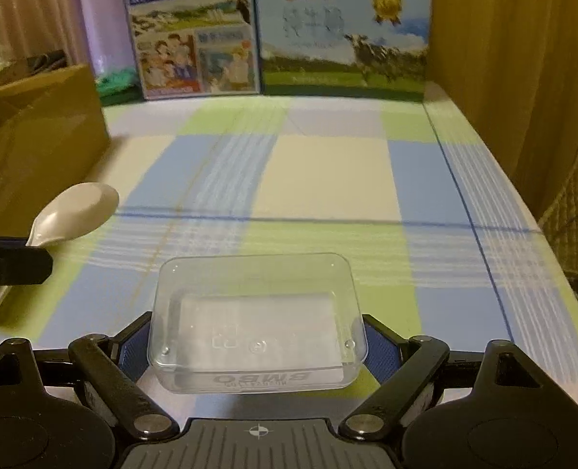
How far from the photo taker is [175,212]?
0.351 meters

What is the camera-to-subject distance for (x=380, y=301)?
10.47 inches

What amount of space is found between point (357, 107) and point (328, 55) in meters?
0.094

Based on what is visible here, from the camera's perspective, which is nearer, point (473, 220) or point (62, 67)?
point (473, 220)

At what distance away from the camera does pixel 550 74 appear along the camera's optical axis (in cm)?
59.6

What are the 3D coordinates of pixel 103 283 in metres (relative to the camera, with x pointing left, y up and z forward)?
(0.159, -0.043, 0.281)

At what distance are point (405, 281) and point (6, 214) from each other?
34.9 centimetres

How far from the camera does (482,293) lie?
0.267 m

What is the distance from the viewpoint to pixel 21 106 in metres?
0.409

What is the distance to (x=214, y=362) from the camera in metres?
0.107

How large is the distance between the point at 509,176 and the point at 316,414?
32.79 inches

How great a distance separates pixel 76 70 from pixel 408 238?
462 mm

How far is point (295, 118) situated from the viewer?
506 millimetres

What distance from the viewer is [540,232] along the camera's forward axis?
0.320m

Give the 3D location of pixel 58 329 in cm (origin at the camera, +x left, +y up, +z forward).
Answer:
(18.3, -7.8, 23.9)

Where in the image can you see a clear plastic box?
(256, 321)
